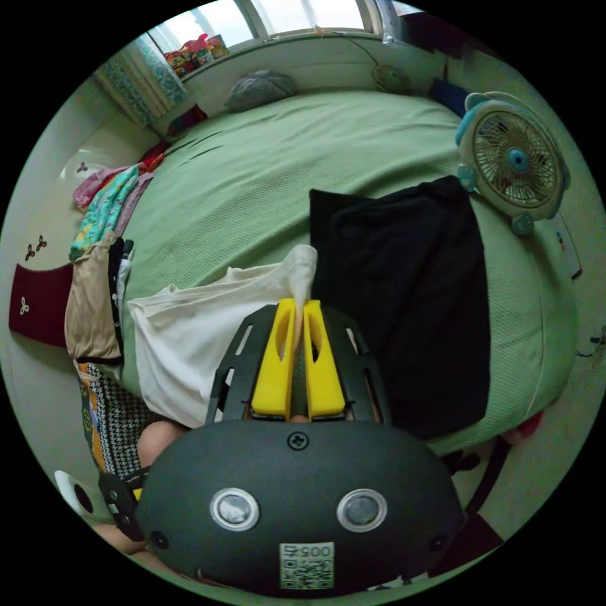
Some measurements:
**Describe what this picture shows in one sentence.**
A gripper with yellow fingers holds a piece of white cloth over a bed with a green cover, where a black cloth, a small fan and a stack of clothes are also lying around, with a window behind.

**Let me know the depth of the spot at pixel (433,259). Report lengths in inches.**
8.5

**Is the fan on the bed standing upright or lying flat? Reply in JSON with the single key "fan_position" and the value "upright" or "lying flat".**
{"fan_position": "upright"}

